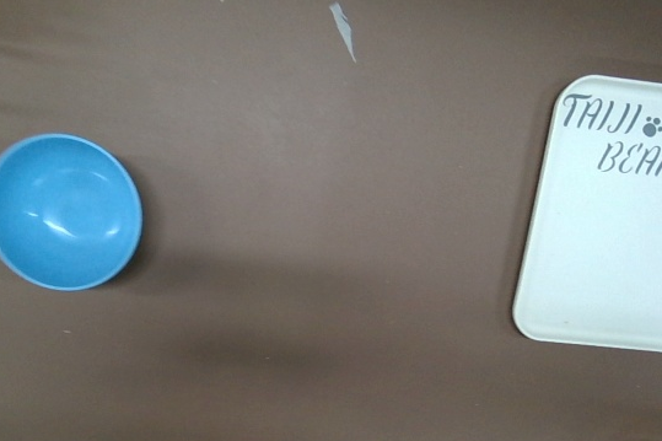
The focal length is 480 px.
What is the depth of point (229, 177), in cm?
46.0
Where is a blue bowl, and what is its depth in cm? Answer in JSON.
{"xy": [60, 202], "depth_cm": 44.3}
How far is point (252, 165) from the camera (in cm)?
45.9
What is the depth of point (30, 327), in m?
0.480
